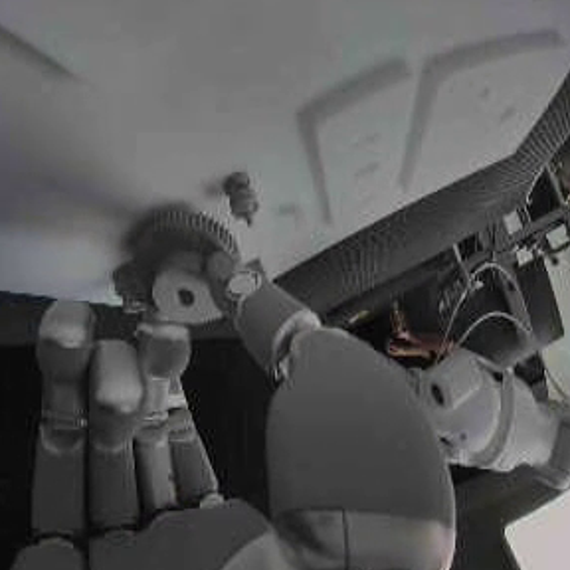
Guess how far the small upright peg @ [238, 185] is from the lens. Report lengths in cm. 12.4 cm.
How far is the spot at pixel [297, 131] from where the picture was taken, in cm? 11.9 cm.
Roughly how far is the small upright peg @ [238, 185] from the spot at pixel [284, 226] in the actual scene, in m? 0.073 m.
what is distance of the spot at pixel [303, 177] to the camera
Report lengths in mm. 152 mm.
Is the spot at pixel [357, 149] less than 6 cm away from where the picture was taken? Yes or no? No.
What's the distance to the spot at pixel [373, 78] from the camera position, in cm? 10.4 cm.
